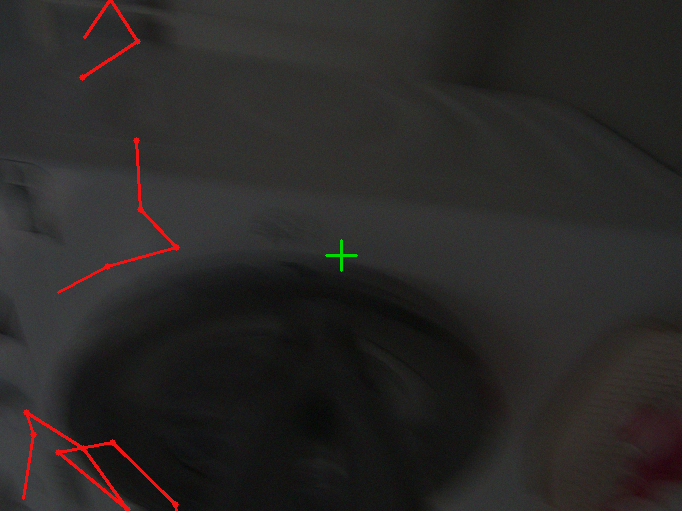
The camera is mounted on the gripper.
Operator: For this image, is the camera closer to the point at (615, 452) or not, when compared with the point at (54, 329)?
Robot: No
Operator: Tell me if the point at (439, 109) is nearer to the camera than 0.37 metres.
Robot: No
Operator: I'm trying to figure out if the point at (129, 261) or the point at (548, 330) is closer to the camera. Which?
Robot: The point at (129, 261)
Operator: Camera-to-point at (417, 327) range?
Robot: 0.427 metres
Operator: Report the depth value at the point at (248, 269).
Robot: 0.415 metres
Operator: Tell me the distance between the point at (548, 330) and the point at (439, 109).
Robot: 0.382 metres
